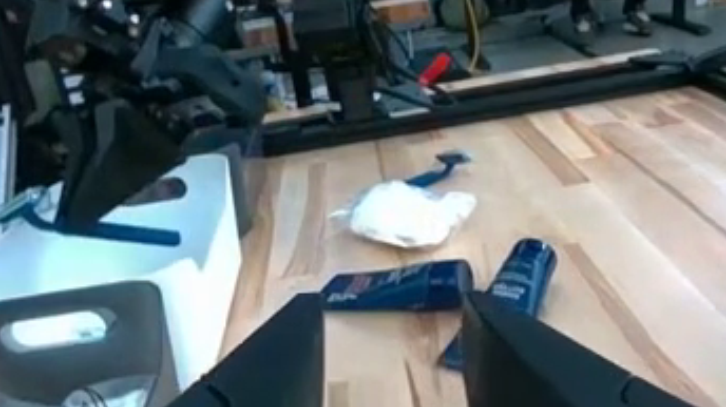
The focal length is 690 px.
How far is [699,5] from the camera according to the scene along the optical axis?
14.579ft

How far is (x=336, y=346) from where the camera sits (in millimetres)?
409

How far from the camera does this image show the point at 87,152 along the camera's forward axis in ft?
1.381

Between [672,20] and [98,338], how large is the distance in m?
4.508

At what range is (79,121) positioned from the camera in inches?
16.73

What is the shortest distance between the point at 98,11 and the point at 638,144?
46.4 centimetres

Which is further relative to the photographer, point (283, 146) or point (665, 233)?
point (283, 146)

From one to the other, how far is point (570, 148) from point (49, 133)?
44.2 cm

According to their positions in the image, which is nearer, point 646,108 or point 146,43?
point 146,43

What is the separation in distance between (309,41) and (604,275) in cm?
39.3

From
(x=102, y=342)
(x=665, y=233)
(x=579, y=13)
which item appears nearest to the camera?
(x=102, y=342)

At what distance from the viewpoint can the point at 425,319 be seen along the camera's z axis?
421 mm

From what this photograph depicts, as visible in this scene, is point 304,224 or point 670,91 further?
point 670,91

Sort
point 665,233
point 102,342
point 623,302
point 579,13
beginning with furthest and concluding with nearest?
point 579,13, point 665,233, point 623,302, point 102,342

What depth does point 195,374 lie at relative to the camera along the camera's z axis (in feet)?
1.250

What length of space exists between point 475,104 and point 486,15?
3.494 metres

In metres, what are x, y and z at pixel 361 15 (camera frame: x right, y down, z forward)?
(-0.002, -0.186, 0.688)

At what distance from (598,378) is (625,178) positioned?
52.2 cm

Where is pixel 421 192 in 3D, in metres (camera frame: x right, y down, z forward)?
(0.044, -0.008, 0.535)

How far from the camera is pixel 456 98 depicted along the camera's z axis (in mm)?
812

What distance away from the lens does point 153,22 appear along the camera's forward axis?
1.428 feet

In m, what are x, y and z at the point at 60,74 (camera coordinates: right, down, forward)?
(-0.189, -0.080, 0.426)

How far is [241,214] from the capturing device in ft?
1.840
